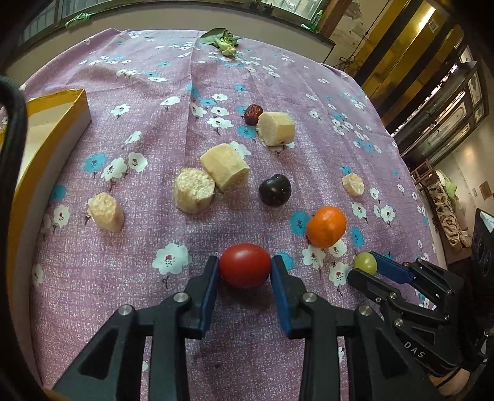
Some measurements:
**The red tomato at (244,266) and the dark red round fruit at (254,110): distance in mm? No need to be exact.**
170 millimeters

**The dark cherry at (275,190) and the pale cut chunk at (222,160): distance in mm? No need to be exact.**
47 millimeters

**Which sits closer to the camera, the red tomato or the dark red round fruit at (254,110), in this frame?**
the red tomato

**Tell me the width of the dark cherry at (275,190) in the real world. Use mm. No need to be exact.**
28 millimeters

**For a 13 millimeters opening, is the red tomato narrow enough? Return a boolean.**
false

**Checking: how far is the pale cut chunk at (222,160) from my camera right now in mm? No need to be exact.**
137 millimeters

